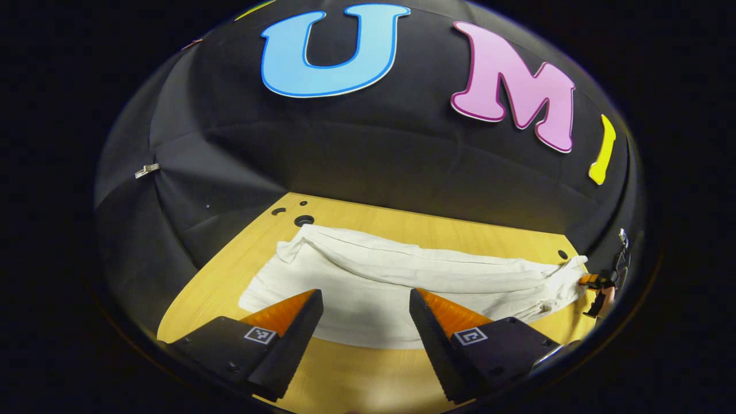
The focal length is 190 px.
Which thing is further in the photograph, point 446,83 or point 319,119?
point 319,119

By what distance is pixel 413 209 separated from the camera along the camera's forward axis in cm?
51.4

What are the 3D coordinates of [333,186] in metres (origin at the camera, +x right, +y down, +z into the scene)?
(-0.098, -0.075, 0.511)

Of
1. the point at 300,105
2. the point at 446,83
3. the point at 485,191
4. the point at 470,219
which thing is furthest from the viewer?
the point at 470,219

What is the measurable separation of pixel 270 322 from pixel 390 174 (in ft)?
1.337

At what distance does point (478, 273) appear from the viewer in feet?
1.049

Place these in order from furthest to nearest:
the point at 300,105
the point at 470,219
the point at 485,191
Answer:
the point at 470,219 > the point at 485,191 > the point at 300,105

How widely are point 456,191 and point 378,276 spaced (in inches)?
11.81

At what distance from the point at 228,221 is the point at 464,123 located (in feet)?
2.628

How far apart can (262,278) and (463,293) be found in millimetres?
381

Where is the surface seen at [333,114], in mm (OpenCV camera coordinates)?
(-69, -222, 325)

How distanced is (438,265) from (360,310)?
0.618 ft

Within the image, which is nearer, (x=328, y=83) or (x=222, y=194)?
(x=328, y=83)

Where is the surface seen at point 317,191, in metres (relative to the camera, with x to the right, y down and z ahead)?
(-0.152, -0.062, 0.542)

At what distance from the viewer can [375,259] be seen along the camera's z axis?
35.5 cm

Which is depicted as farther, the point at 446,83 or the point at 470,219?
the point at 470,219

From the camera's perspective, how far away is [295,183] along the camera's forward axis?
1.741ft

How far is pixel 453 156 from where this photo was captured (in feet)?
1.144

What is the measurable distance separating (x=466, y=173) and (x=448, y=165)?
0.051 metres

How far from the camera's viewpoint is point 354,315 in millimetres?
243

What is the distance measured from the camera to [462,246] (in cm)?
40.5

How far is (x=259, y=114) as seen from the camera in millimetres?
334

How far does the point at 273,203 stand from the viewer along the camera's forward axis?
21.45 inches
